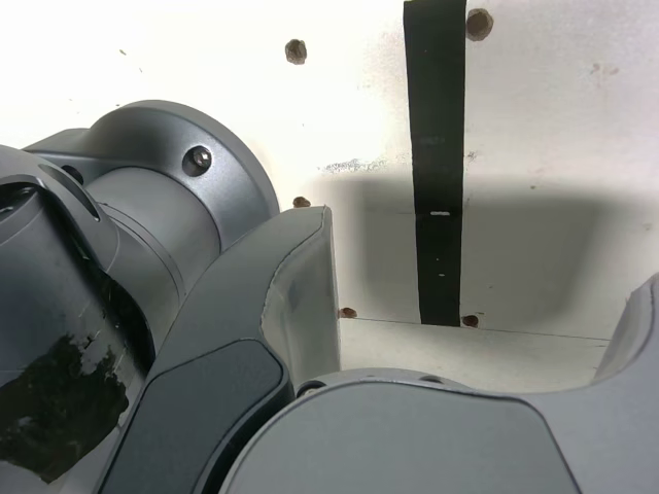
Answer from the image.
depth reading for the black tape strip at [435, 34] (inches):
5
